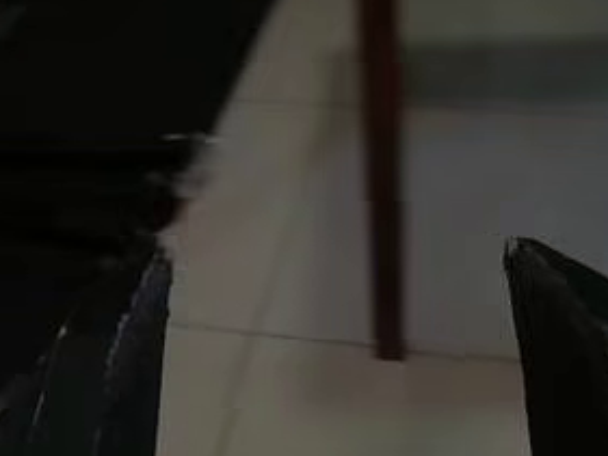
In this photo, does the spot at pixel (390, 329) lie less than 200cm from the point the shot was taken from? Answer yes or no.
Yes
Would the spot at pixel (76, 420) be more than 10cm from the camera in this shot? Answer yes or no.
No
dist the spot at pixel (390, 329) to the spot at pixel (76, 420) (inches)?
Roughly 41.7in
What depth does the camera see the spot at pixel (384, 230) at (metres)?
Roughly 1.005m
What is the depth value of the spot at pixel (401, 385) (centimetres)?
Roughly 112.9cm
